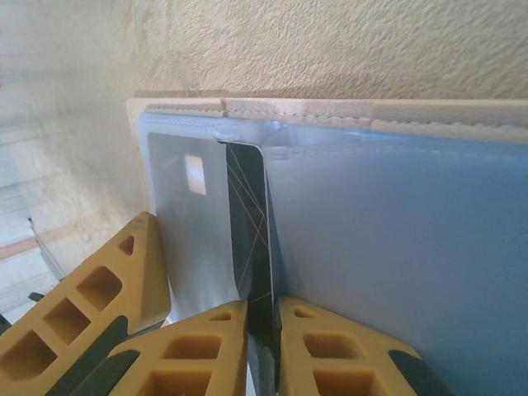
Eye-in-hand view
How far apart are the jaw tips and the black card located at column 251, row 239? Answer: approx. 2.3 centimeters
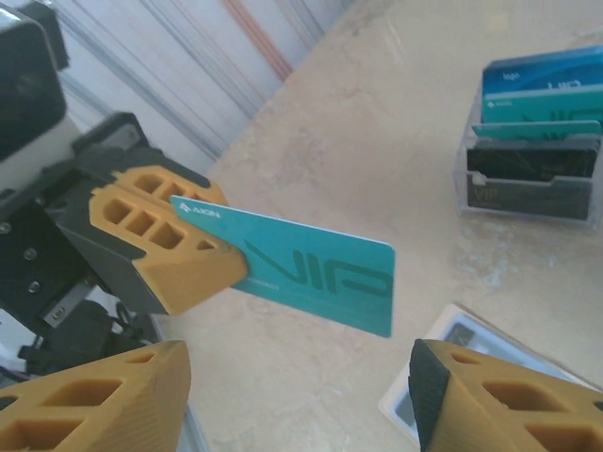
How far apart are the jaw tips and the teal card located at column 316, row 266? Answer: approx. 4.1 centimeters
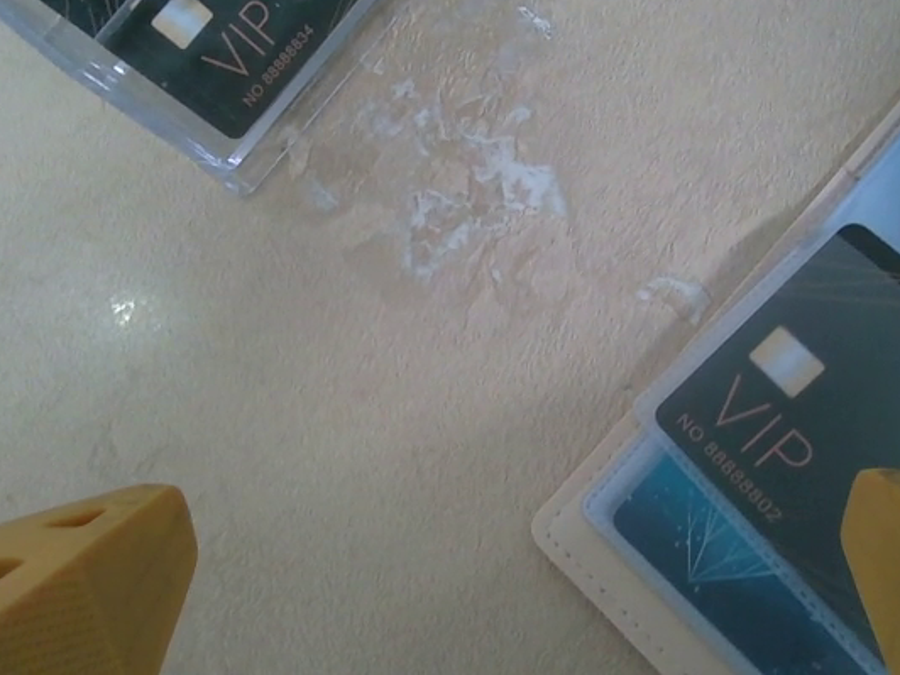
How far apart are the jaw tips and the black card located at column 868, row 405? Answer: approx. 6.9 centimeters
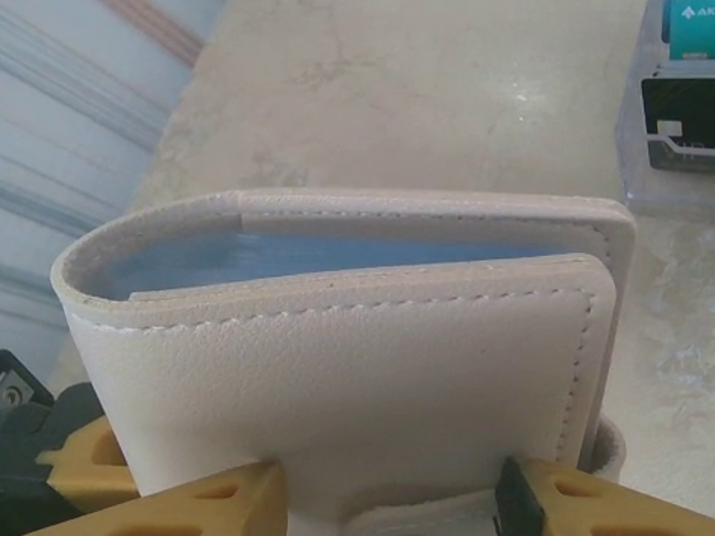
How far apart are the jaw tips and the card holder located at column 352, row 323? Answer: approx. 3.6 centimeters
